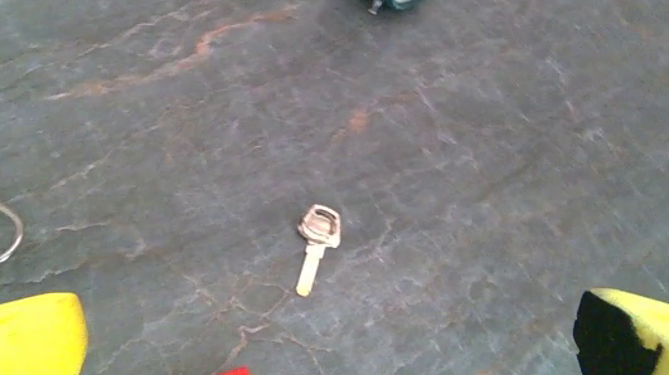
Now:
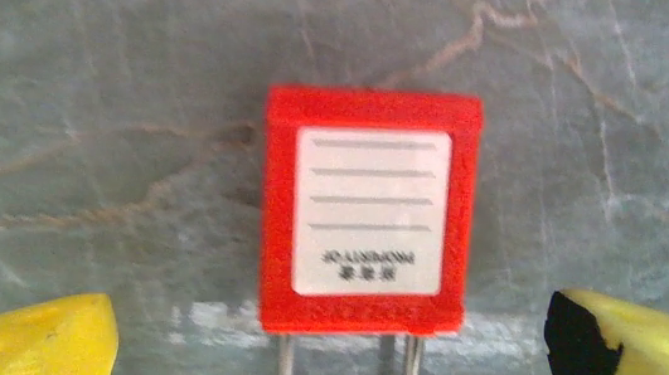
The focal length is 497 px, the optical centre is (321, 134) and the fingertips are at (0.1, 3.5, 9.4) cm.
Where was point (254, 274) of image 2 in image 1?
out of view
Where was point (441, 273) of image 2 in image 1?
out of view
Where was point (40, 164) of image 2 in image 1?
out of view
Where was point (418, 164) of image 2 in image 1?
out of view
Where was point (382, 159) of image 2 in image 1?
out of view
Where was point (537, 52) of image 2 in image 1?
[272, 337]
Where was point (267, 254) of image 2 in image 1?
out of view
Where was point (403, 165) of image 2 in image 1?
out of view
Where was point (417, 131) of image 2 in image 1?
out of view
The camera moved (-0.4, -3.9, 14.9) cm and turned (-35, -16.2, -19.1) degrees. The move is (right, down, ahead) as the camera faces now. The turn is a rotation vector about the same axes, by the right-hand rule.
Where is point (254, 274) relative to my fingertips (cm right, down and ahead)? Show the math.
Match in image 1: out of view, so can't triangulate
Depth by eye ~ 10.9 cm
Right of the camera = (x - centre x) * depth / focal length = (254 - 321) * 10.9 / 497 = -1.5 cm
Down from the camera = (y - centre y) * depth / focal length = (274 - 134) * 10.9 / 497 = 3.1 cm
Offset = (right, down, depth) - fingertips = (-1.5, 3.1, 10.9) - (0.1, 3.5, 9.4) = (-1.6, -0.4, 1.5) cm
Would the fingertips close on that exact spot? no
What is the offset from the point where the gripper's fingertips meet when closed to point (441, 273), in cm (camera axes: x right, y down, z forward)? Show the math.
Match in image 1: out of view, so can't triangulate
Depth by eye ~ 9.1 cm
Right of the camera = (x - centre x) * depth / focal length = (441 - 321) * 9.1 / 497 = 2.2 cm
Down from the camera = (y - centre y) * depth / focal length = (273 - 134) * 9.1 / 497 = 2.5 cm
Offset = (right, down, depth) - fingertips = (2.2, 2.5, 9.1) - (0.1, 3.5, 9.4) = (2.1, -1.0, -0.3) cm
Would the fingertips close on that exact spot? maybe
